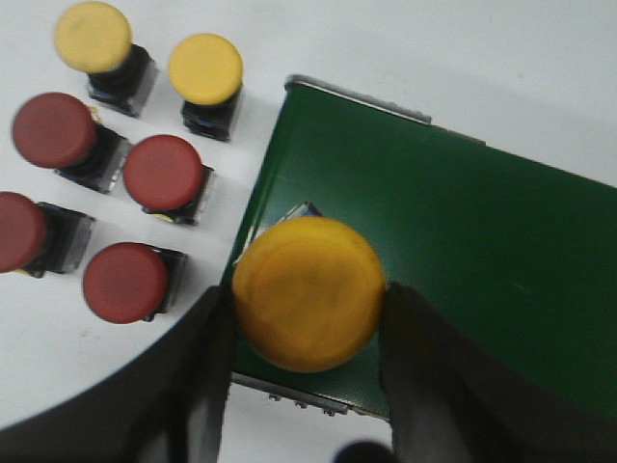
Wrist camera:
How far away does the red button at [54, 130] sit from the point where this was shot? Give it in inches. ~9.1 inches
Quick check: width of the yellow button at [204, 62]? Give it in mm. ~37 millimetres
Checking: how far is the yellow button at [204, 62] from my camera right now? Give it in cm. ~24.3 centimetres
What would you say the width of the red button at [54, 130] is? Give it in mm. ~37 millimetres
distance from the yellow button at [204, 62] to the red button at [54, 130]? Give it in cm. ~8.0 centimetres
